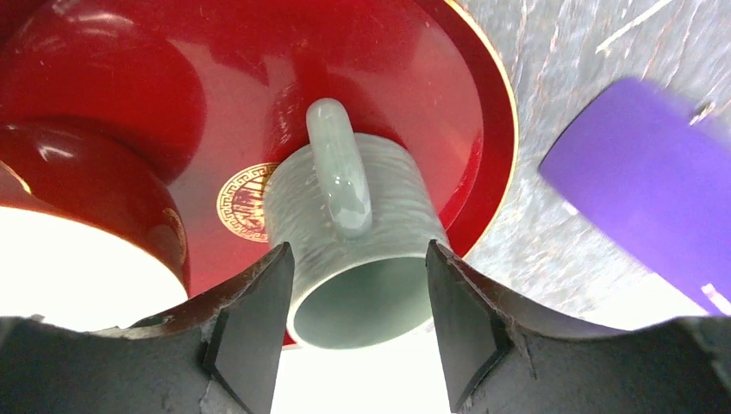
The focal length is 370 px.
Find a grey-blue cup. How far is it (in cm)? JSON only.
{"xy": [397, 203], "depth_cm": 18.2}
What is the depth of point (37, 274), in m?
0.128
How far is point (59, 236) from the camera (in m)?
0.119
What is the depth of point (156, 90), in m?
0.170
